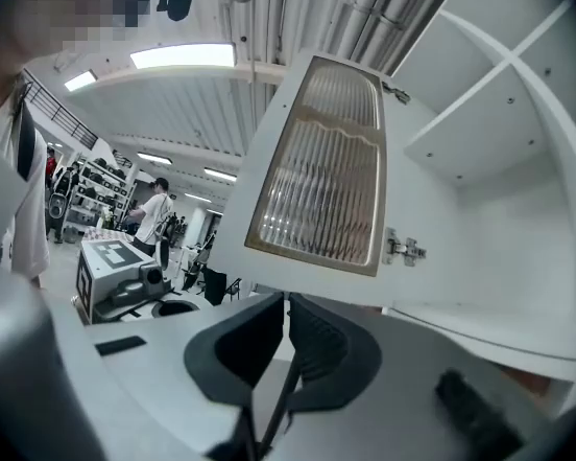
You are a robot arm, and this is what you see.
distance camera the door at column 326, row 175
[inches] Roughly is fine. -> 10
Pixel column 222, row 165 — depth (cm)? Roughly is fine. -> 311
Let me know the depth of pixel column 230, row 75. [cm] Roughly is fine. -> 104
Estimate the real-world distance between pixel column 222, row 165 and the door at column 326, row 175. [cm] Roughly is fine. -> 348
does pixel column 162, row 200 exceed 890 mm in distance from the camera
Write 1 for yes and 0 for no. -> 1
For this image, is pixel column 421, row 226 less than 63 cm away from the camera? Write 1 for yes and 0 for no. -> 1
